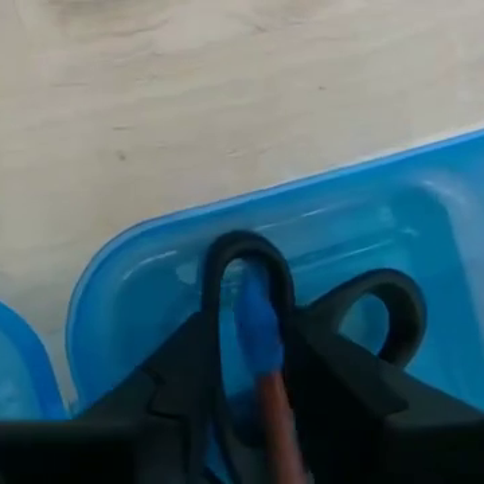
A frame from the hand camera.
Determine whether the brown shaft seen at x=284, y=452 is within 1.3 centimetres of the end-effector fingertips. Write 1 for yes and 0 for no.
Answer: 0
